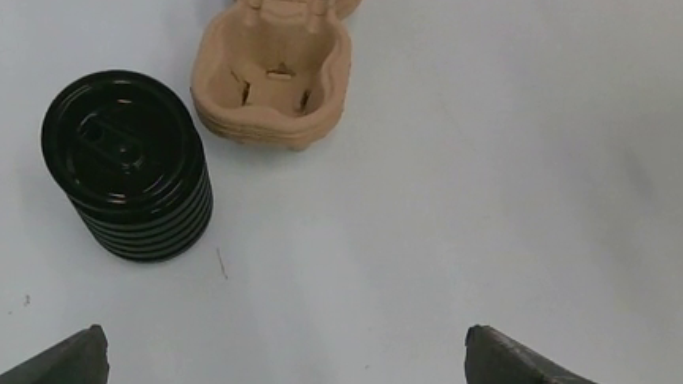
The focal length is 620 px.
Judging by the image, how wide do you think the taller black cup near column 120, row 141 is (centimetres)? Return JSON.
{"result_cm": 8.6}
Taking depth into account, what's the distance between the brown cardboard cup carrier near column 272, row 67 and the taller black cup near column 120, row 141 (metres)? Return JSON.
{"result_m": 0.145}
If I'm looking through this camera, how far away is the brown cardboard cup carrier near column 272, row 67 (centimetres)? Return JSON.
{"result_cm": 46.6}
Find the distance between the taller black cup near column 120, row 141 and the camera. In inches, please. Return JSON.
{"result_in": 15.0}
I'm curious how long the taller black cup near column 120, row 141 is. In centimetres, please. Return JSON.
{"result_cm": 12.6}
